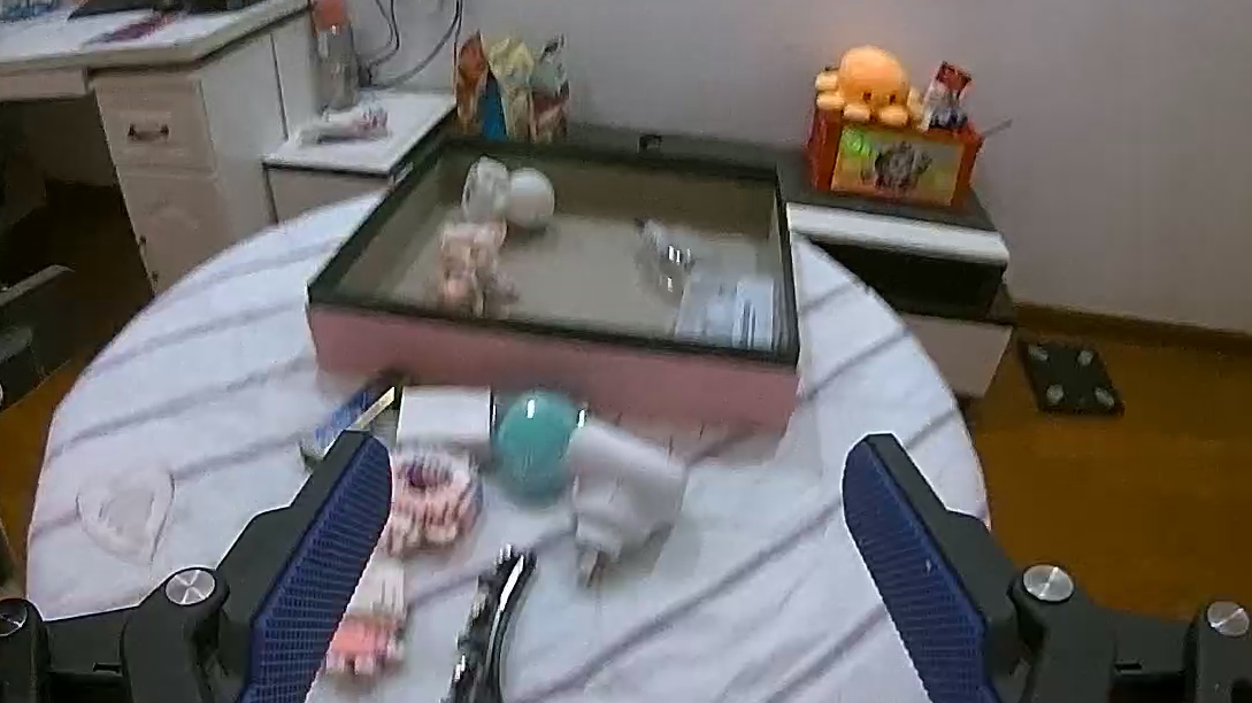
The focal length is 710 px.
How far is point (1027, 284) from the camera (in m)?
1.592
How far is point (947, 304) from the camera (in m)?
1.243
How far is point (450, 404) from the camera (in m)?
0.364
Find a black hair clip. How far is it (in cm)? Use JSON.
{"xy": [476, 698], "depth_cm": 23.5}
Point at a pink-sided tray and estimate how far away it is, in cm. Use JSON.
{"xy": [584, 331], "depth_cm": 36.9}
